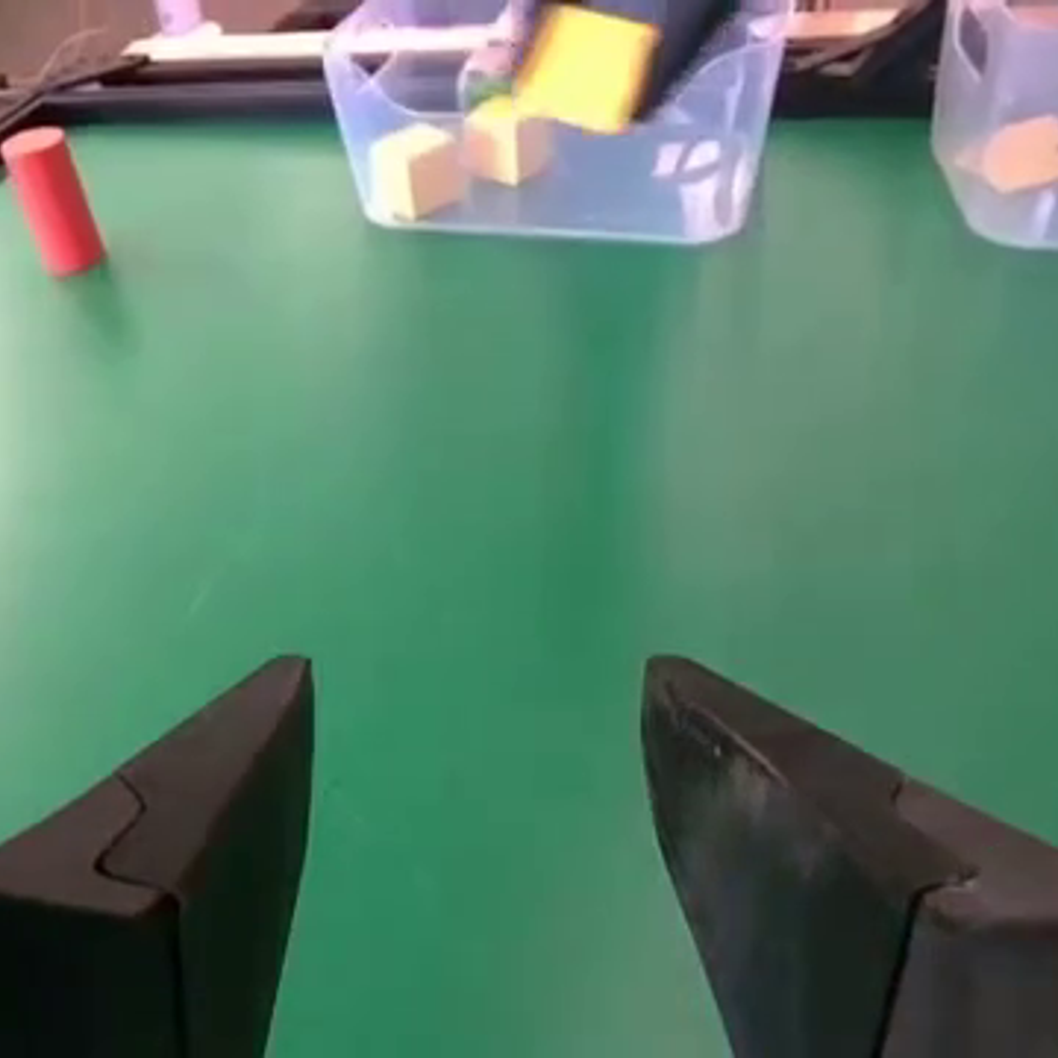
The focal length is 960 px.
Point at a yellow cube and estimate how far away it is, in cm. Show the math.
Pixel: (506, 136)
Endpoints: (465, 141), (548, 141)
Size in pixels = 548 - 465 = 83 px
Real size ≈ 3.5 cm
Distance = focal length × real size / size in pixels = 960 × 3.5 / 83 = 40.5 cm
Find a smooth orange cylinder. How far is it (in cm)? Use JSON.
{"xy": [36, 157], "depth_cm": 43.1}
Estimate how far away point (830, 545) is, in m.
0.27
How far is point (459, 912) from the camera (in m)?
0.21
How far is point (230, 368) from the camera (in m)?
0.38
